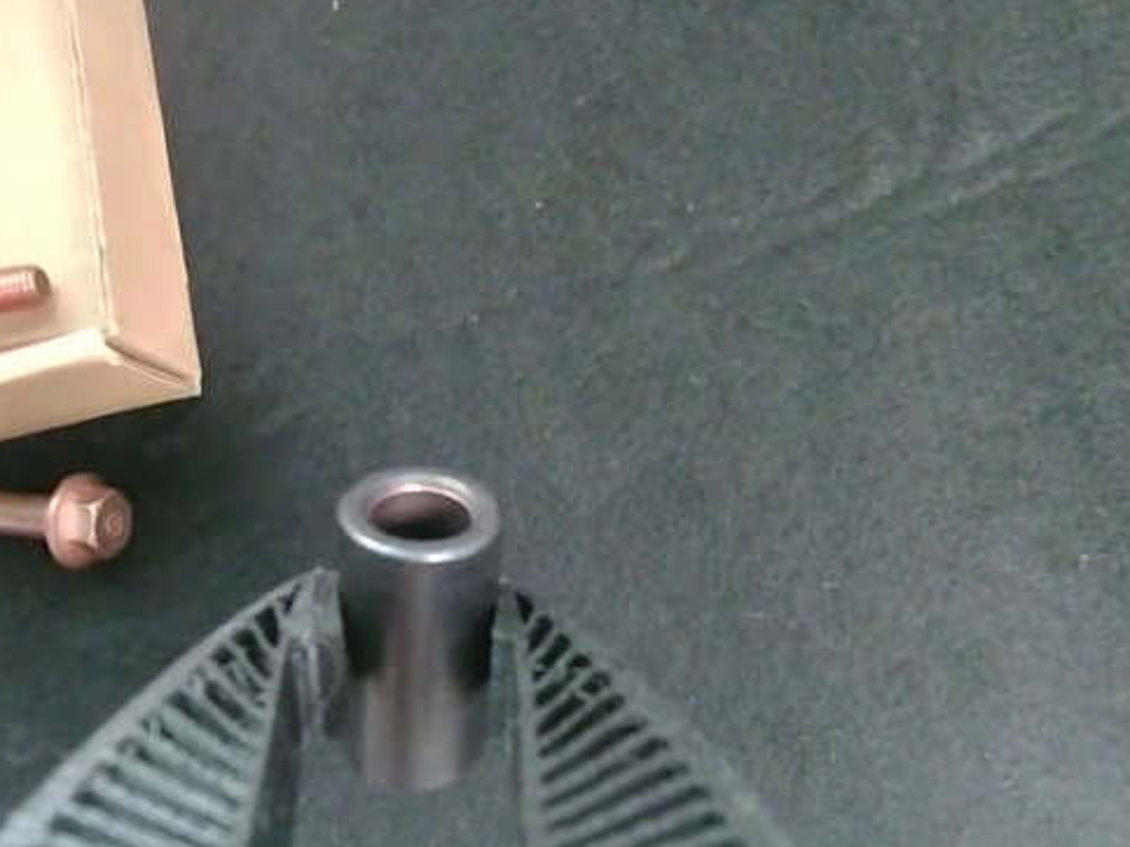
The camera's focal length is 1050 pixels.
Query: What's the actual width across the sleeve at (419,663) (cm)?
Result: about 1.8cm
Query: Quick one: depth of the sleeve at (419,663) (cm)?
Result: about 12.6cm
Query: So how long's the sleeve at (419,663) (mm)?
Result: about 41mm
